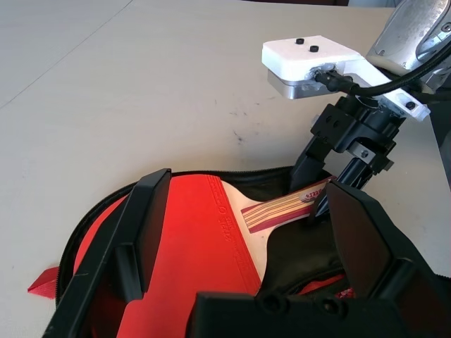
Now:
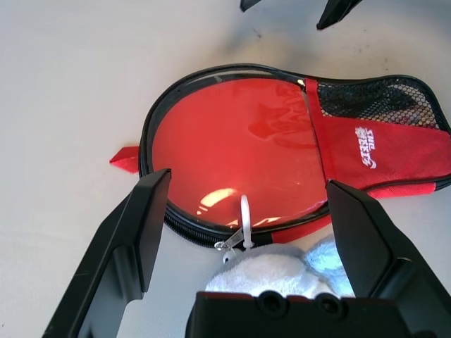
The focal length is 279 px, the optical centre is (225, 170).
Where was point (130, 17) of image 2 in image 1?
[121, 129]
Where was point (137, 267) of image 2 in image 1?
on the gripper
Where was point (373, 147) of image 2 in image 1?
hidden
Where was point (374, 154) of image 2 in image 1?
hidden
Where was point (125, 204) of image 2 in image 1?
on the gripper
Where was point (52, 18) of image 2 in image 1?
[50, 133]
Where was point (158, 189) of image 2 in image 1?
on the gripper
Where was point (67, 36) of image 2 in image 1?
[60, 149]
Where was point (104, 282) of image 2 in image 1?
on the gripper
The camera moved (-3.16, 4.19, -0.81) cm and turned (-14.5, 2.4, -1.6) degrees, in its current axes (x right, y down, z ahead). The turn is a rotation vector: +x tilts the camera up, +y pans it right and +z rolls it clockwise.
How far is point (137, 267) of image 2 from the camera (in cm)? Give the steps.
Same point in image 1: it moves with the camera, so can't triangulate
Depth by eye ≈ 8.3 cm
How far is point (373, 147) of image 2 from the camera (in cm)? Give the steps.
Same point in image 1: hidden, so can't triangulate
Depth by eye ≈ 24.8 cm
